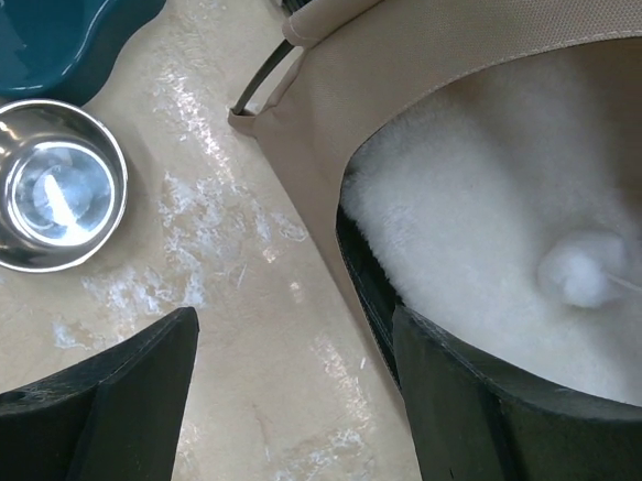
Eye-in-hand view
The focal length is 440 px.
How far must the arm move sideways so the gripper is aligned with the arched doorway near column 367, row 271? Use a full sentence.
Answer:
With respect to the gripper tips, the lateral displacement of the arched doorway near column 367, row 271 is 5.1cm right.
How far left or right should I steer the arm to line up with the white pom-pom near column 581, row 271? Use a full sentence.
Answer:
Measured left/right from the fingertips, the white pom-pom near column 581, row 271 sits 13.4cm right.
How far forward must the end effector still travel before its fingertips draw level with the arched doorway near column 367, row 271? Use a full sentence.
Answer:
For the fingertips to be even with the arched doorway near column 367, row 271, the arm must advance 11.6cm.
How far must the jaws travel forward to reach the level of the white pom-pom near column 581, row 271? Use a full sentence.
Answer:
In the pointing direction, the distance still to close between the jaws and the white pom-pom near column 581, row 271 is 4.4cm.
